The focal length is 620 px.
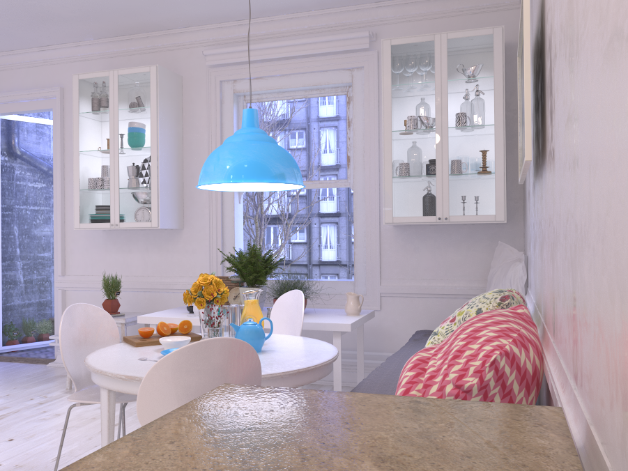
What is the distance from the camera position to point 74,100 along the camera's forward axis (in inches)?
202

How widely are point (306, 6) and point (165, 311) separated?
2.55m

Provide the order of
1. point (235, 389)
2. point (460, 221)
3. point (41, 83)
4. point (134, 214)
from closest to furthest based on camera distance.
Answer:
1. point (235, 389)
2. point (460, 221)
3. point (134, 214)
4. point (41, 83)

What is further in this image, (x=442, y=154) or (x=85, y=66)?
(x=85, y=66)

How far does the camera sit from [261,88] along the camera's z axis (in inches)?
201

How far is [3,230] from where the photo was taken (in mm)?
6191

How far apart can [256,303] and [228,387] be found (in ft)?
5.70

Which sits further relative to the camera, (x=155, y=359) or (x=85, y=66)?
(x=85, y=66)

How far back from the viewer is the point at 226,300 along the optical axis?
308 centimetres

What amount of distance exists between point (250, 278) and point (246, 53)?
1868mm

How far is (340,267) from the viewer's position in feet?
27.3

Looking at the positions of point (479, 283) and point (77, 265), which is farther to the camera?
point (77, 265)

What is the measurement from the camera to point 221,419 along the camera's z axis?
1.03 m

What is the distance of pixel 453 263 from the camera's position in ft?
15.1

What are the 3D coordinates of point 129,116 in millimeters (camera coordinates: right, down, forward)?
(-1490, -962, 4966)

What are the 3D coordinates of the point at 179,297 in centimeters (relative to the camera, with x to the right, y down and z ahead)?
(-116, 54, 528)

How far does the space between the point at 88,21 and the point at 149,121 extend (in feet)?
3.25

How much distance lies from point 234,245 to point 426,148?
183 centimetres

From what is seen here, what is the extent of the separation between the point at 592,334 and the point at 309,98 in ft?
14.1

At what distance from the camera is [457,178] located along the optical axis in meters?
4.22

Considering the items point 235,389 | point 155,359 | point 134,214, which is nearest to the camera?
point 235,389

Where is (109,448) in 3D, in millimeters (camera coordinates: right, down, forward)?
(-298, 309, 890)

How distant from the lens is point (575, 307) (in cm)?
128
